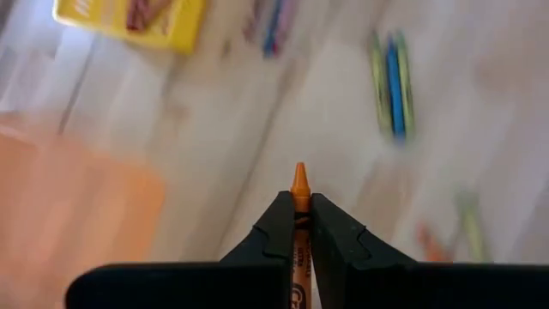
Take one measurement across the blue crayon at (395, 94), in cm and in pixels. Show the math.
Physical size ~ 9.3 cm
Opposite edges: (390, 37), (399, 139)
Apparent size = sqrt((399 - 390)**2 + (139 - 37)**2) = 102 px
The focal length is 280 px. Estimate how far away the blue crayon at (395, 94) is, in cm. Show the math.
Distance = focal length * physical size / apparent size = 280 * 9.3 / 102 = 25.5 cm
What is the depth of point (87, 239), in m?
0.293
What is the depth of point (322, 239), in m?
0.077
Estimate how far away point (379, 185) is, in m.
0.249
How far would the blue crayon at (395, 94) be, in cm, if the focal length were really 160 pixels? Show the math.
Distance = focal length * physical size / apparent size = 160 * 9.3 / 102 = 14.6 cm
